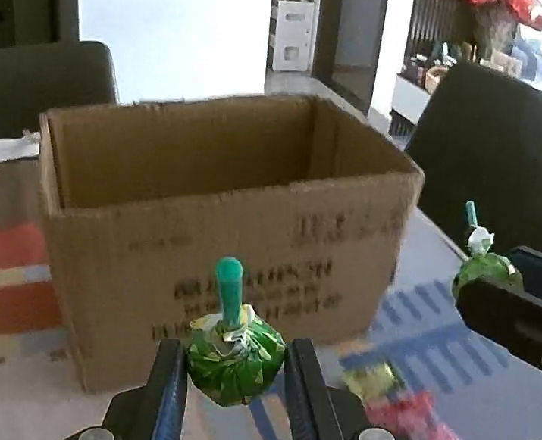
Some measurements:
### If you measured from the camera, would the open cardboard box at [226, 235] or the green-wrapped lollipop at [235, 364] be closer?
the green-wrapped lollipop

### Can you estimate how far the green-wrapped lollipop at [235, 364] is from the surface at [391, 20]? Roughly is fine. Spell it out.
two thousand seven hundred ninety-one millimetres

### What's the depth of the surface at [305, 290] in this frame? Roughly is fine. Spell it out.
two hundred ninety-nine millimetres

